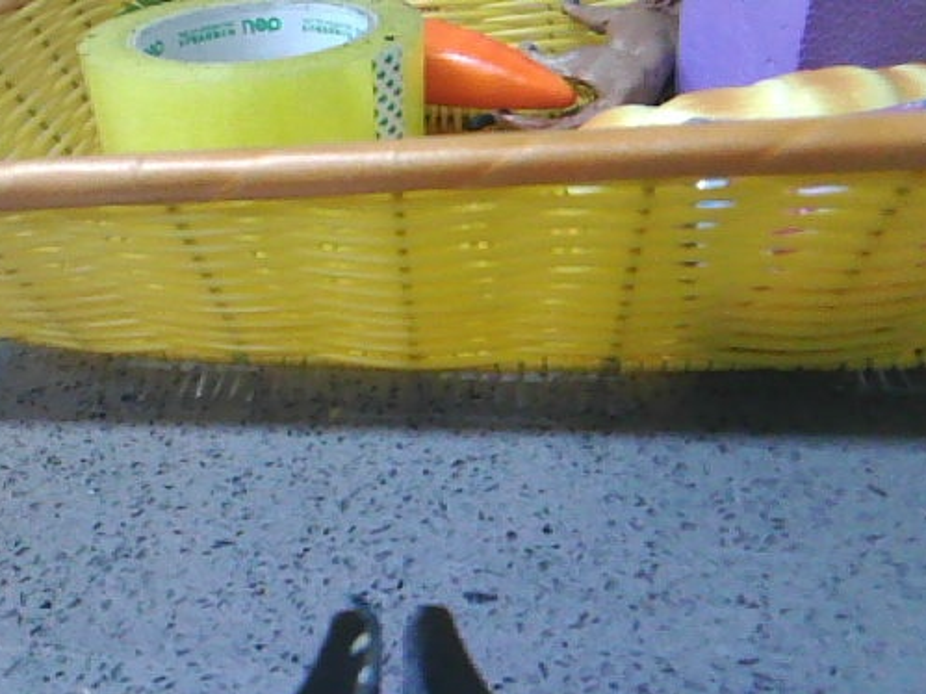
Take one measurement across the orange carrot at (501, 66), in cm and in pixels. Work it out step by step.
Physical span ≈ 2.4 cm
Edge pixels: (496, 110), (504, 42)
Span in the image = √((504 - 496)² + (110 - 42)²) = 68 px
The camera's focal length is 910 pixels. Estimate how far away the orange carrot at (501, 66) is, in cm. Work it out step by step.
Distance = focal length · physical span / span in the image = 910 · 2.4 / 68 = 32.1 cm
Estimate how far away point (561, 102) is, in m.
0.330
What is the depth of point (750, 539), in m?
0.182
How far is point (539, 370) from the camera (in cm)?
22.6
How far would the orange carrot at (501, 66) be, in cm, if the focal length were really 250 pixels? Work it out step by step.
Distance = focal length · physical span / span in the image = 250 · 2.4 / 68 = 8.8 cm
